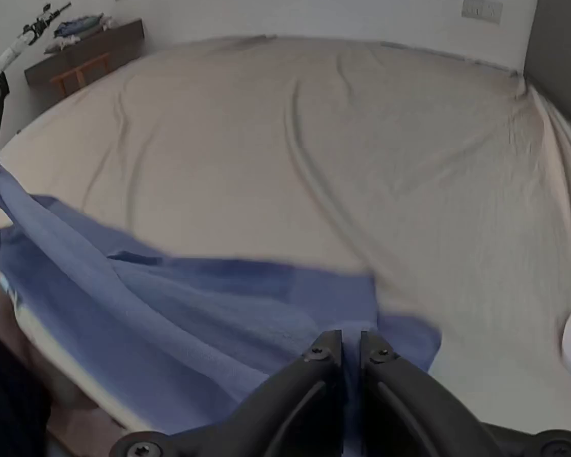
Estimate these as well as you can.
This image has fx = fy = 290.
[request] Is the gap between the camera and the spot at pixel (x=530, y=349) smaller than 350 millimetres?
[reply] yes
[request] Can you tell how far the spot at pixel (x=247, y=182) is from the camera?
[reply] Its depth is about 416 millimetres.
[request] Verify: the spot at pixel (x=301, y=408) has smaller depth from the camera than the spot at pixel (x=425, y=49).
[reply] yes
[request] I'd like the distance from the camera to the spot at pixel (x=370, y=339).
[reply] That's 93 millimetres.
[request] Which of the spot at pixel (x=517, y=273) or the spot at pixel (x=143, y=100) is the shorter distance from the camera?
[reply] The nearer one is the spot at pixel (x=517, y=273).
[request] How far does the spot at pixel (x=247, y=182) sit from the spot at pixel (x=425, y=49)?
[reply] ~1163 millimetres
